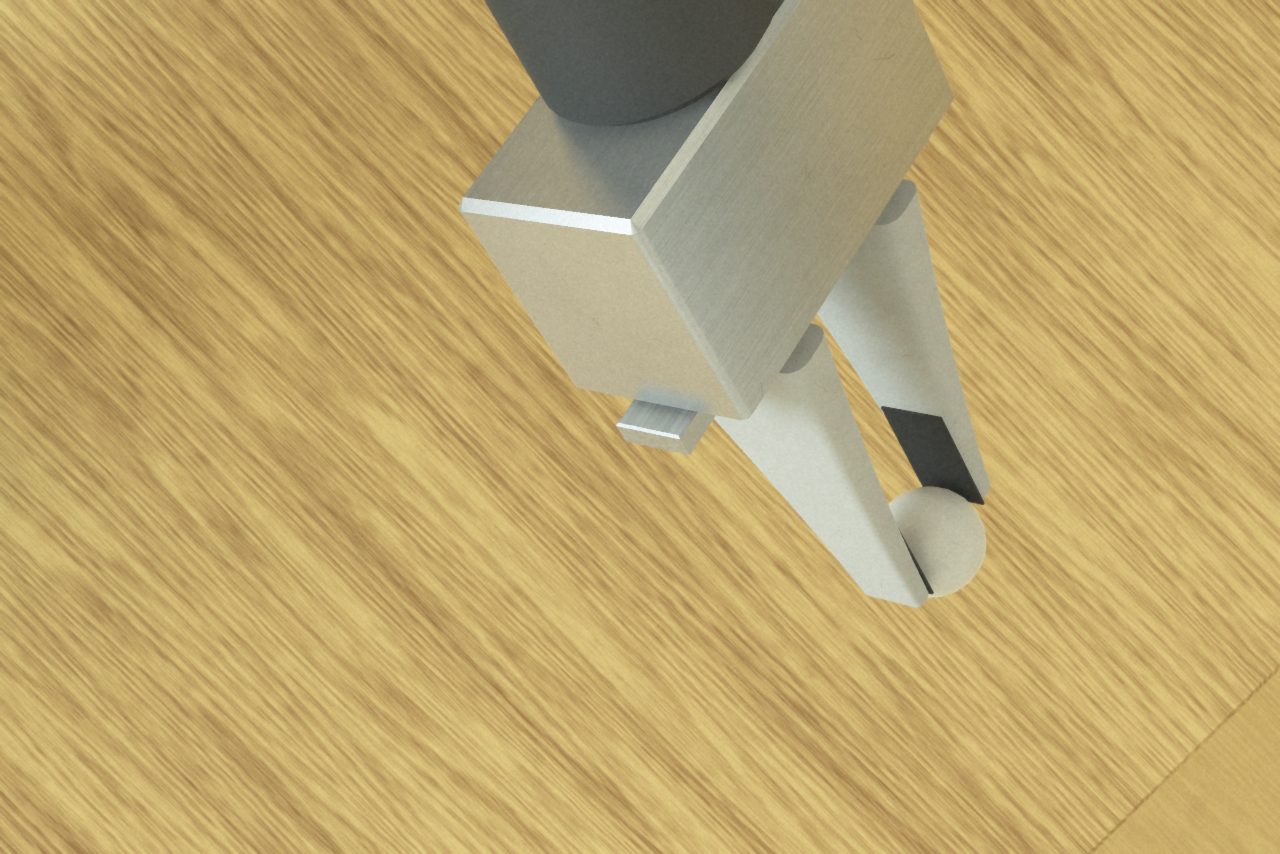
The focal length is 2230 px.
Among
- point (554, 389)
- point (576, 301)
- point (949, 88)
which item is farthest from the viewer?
point (554, 389)

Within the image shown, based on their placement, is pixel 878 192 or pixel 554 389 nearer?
pixel 878 192

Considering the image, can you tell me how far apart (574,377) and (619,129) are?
0.199ft

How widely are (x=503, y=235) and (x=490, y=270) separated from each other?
0.438 m

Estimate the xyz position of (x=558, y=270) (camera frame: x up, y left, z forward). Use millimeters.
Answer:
(30, 15, 423)

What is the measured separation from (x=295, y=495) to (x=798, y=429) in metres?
0.429

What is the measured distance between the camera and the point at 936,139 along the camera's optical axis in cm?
85.9

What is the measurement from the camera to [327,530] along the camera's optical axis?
0.862 m

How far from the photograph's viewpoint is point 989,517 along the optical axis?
86.2cm

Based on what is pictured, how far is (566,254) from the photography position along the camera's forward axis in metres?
0.416

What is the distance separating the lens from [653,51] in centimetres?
40.0

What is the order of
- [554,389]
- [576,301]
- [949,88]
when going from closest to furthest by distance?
[576,301]
[949,88]
[554,389]

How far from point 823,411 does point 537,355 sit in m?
0.410

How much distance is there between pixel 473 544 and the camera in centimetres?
86.2

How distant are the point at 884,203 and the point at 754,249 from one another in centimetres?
4.4

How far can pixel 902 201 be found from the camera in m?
0.467

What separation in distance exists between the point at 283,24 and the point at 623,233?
0.494 metres

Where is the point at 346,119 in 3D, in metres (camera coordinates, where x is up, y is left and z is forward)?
(0.118, 0.113, 0.859)

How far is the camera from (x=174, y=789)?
864 mm

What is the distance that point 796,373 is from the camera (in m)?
0.447

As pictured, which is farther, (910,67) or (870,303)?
(870,303)

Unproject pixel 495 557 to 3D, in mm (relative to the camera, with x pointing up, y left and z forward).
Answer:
(-50, 56, 862)

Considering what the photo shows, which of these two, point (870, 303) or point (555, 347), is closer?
point (555, 347)
